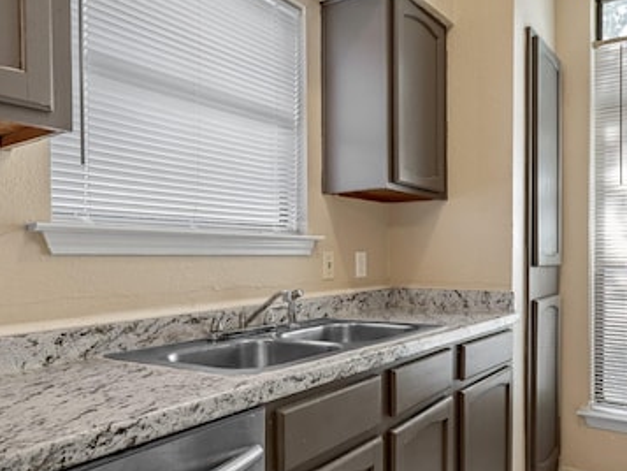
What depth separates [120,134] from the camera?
1735mm

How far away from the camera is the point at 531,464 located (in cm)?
235

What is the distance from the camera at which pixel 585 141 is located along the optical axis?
8.74 ft

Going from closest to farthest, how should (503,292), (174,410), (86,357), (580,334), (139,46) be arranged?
(174,410) < (86,357) < (139,46) < (503,292) < (580,334)

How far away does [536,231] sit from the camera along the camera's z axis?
236cm

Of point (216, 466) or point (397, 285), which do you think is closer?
point (216, 466)

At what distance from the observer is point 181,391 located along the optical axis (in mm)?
1101

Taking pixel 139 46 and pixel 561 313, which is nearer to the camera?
pixel 139 46

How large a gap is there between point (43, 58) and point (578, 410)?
282 cm

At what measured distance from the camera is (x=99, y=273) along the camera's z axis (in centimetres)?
162

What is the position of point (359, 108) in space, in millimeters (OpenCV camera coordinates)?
(205, -542, 2246)

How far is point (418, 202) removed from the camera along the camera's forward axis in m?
2.59

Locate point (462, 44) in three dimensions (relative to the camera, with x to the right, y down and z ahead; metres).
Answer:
(0.73, -0.93, 2.48)

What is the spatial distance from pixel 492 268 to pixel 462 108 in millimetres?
790

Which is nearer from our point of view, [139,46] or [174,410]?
[174,410]

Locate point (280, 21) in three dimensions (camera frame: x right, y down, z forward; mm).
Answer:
(-122, -879, 2234)

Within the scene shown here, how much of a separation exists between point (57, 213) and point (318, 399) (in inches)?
35.4

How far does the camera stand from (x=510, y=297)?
2.23 metres

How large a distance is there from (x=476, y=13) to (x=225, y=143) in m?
1.37

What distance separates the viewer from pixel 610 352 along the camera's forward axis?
2597 millimetres

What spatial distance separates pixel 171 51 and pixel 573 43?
2.13 m

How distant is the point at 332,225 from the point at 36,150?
3.97ft

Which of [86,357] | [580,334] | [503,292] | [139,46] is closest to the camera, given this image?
[86,357]
